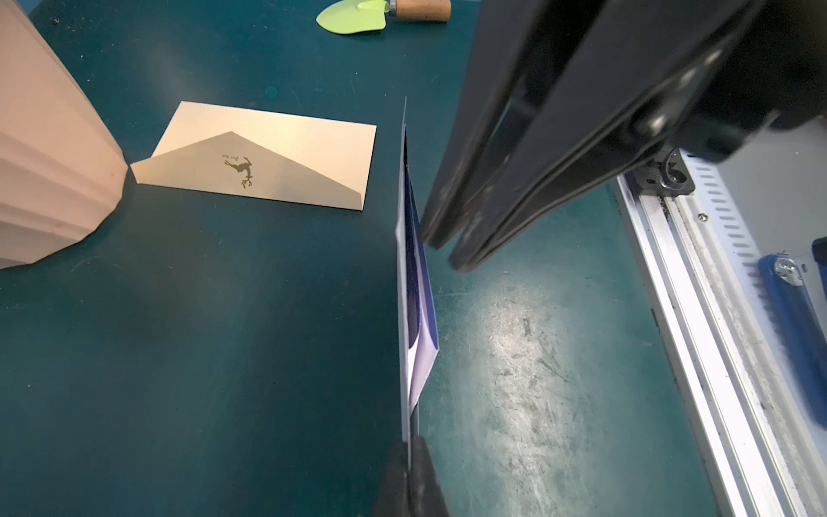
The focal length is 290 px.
- Because of the cream envelope, which side of the frame is the safe lane, left or right?
- Right.
- If the camera pans right, does the cream envelope leave the frame earlier or later than whatever is at the centre right now?
- Earlier.
